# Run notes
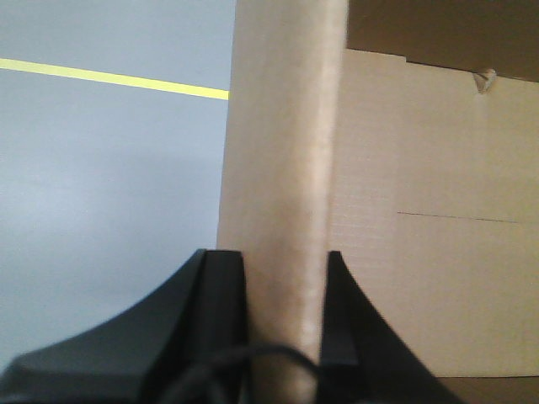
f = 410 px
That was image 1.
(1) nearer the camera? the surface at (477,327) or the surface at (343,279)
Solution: the surface at (343,279)
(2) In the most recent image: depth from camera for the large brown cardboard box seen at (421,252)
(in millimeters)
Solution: 334 millimetres
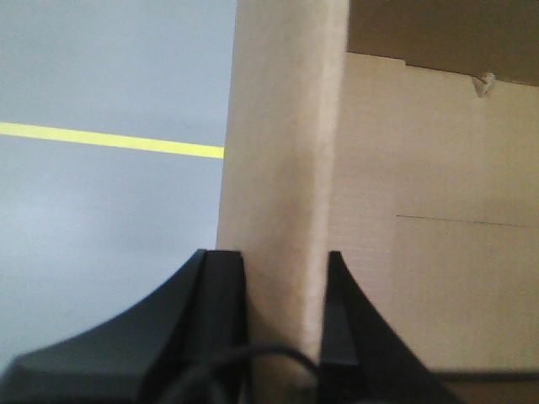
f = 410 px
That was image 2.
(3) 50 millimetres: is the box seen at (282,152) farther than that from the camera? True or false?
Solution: true
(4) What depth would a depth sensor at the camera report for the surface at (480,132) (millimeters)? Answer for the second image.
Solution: 360 millimetres
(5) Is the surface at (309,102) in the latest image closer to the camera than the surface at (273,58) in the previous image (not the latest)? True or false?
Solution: true
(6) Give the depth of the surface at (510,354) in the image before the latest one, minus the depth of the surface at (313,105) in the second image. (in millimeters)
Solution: 264 millimetres
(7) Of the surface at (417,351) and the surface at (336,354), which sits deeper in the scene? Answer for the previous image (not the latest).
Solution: the surface at (417,351)
